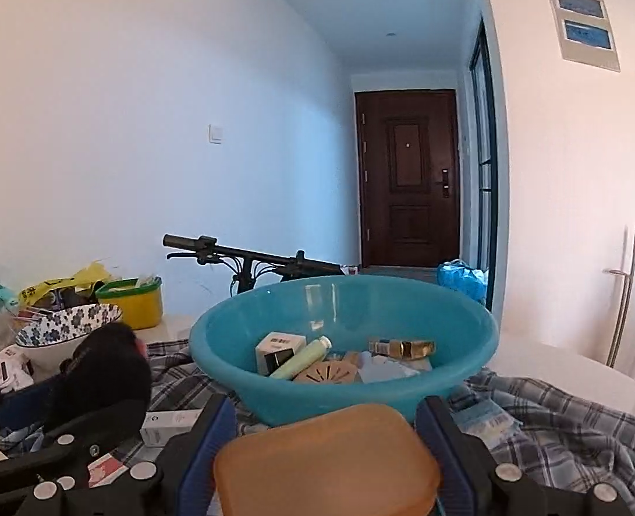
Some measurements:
Prompt: Point (440, 176) vs point (293, 187): is the first one nearer the camera?
(A) No
(B) Yes
Response: A

Prompt: How much distance lies between point (486, 250) and point (457, 150), point to point?
(A) 3.44m
(B) 7.34m
(C) 1.61m
(D) 0.75m
Response: C

Prompt: If I'm looking through this camera, how far away is point (54, 79)?
(A) 0.50m
(B) 0.72m
(C) 1.02m
Response: B

Prompt: Say the depth of point (486, 250).
(A) 2.82m
(B) 9.18m
(C) 4.18m
(D) 6.19m
Response: A

Prompt: Please identify which of point (457, 150) and point (585, 71) is nearest the camera.
(A) point (585, 71)
(B) point (457, 150)
Response: A

Prompt: Give me the depth of point (443, 299).
(A) 1.01m
(B) 0.46m
(C) 1.51m
(D) 0.68m
Response: B

